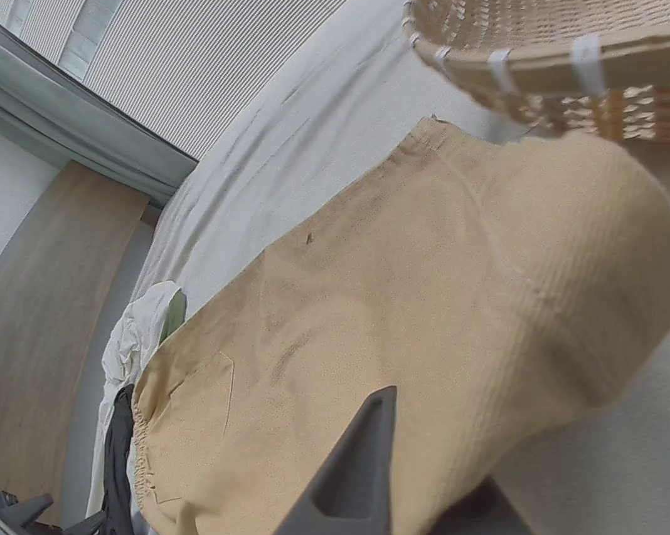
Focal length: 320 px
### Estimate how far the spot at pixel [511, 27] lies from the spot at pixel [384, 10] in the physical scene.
The distance is about 38.0 centimetres.

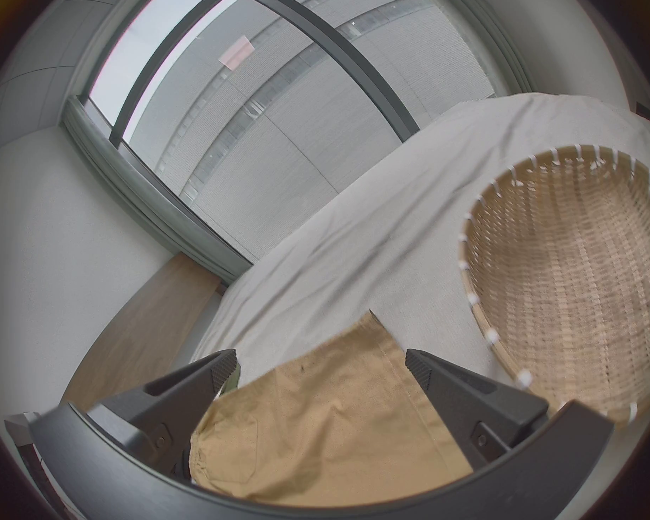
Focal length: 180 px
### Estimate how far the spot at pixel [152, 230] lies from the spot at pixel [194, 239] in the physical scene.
The distance is about 41.0 centimetres.

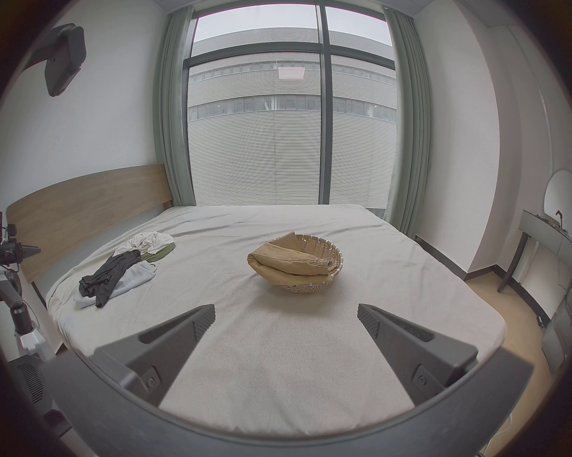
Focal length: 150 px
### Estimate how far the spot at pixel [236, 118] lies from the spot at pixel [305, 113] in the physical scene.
The distance is about 66.7 centimetres.

